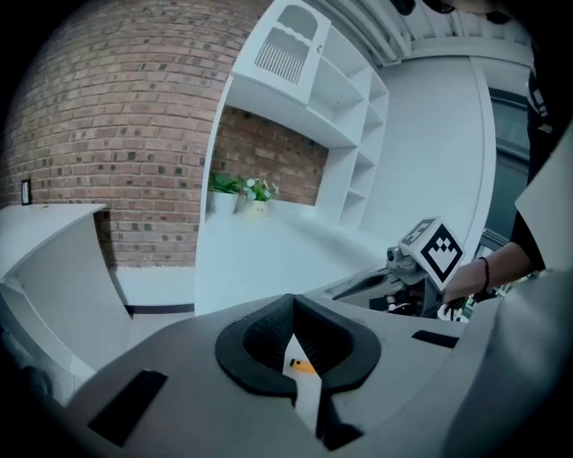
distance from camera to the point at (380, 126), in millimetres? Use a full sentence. From where the picture was taken, the point at (380, 126) is about 747 mm away.
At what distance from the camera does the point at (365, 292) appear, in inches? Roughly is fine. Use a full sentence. The depth of the point at (365, 292) is 6 in.
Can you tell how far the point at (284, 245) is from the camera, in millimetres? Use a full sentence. From where the picture was taken, the point at (284, 245) is about 410 mm away.
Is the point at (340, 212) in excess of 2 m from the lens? no
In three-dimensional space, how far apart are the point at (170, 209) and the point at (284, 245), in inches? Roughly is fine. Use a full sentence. The Euclidean distance from the point at (170, 209) to the point at (284, 245) measures 25 in.
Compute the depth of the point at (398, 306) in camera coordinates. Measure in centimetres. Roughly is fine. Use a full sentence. In this image, the depth of the point at (398, 306) is roughly 13 cm.
